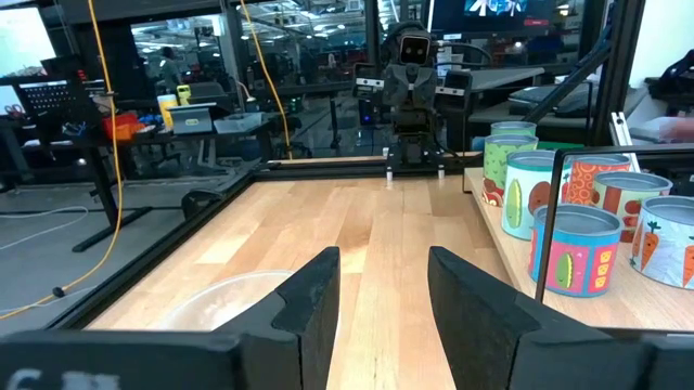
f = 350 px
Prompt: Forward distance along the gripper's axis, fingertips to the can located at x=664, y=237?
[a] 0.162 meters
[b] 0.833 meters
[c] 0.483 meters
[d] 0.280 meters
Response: [a] 0.162 meters

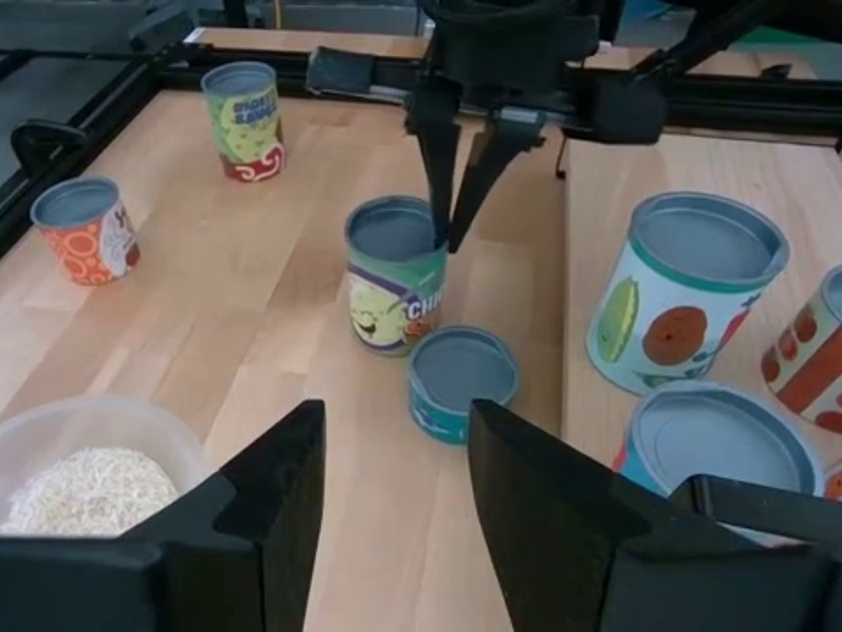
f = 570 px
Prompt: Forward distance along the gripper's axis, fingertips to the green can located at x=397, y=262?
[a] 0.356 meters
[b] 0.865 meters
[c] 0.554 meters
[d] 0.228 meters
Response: [d] 0.228 meters

